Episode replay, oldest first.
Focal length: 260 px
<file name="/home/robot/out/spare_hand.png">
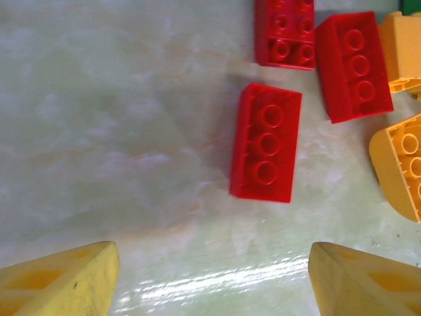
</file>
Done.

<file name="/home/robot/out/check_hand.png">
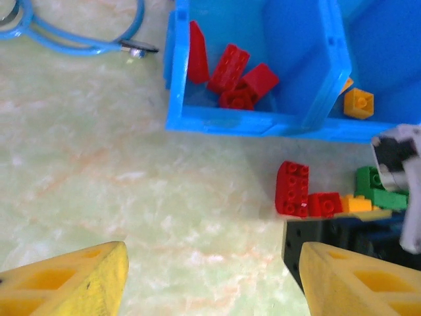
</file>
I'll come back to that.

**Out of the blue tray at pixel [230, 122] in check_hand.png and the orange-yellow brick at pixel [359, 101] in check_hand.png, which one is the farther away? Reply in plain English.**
The orange-yellow brick, I'd say.

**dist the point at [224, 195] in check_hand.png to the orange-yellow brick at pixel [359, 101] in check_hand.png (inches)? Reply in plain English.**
9.0in or so.

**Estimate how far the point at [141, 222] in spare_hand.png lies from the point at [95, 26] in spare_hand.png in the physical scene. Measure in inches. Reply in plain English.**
About 4.6in apart.

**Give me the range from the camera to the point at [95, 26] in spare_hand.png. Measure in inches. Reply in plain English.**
Estimated at 5.8in.

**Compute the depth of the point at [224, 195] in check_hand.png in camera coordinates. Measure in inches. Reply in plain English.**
Roughly 11.5in.

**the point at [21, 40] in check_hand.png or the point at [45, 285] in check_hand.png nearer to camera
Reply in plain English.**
The point at [45, 285] in check_hand.png is the nearer one.

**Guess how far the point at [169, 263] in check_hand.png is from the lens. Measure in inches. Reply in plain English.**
The camera is 10.2in from the point at [169, 263] in check_hand.png.

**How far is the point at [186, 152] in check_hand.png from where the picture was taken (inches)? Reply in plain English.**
About 11.6in from the camera.

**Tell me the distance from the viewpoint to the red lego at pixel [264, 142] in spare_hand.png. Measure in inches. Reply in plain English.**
Roughly 5.8in.

